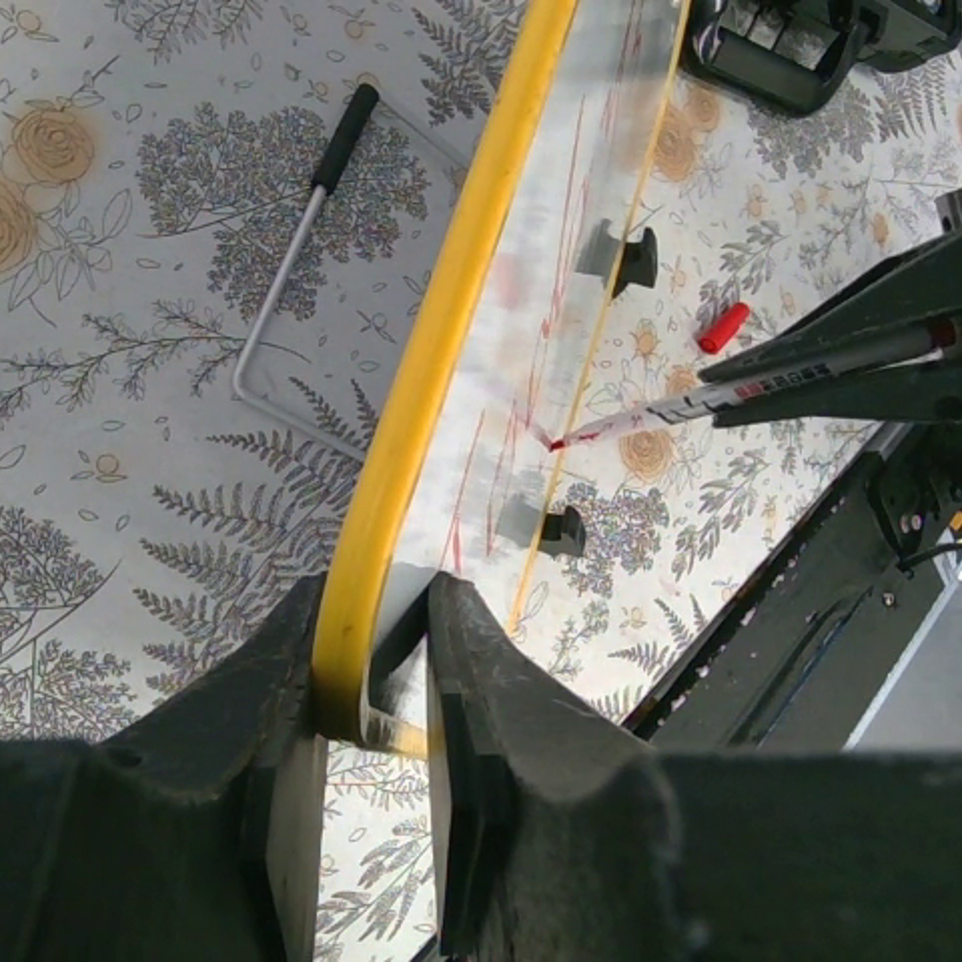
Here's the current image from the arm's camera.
If this photo were rotated 90 degrees counterclockwise, would the black handle near (x=363, y=99) end up below or above the red marker near (x=730, y=321)? Below
Would a line sliding down from the top of the photo reach the red marker near (x=730, y=321) before the black handle near (x=363, y=99)? No
Is pulling the black handle near (x=363, y=99) to the left in the photo a way to move it away from the red marker near (x=730, y=321)? Yes
